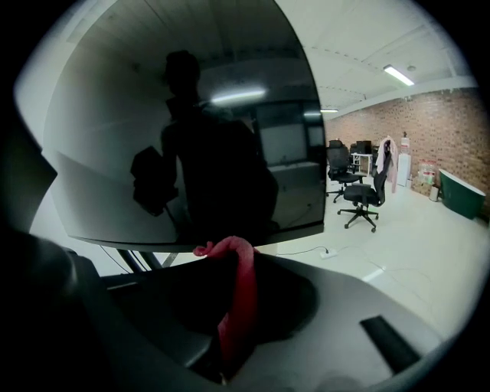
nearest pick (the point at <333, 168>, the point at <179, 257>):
point at <179, 257>
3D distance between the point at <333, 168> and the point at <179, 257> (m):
3.04
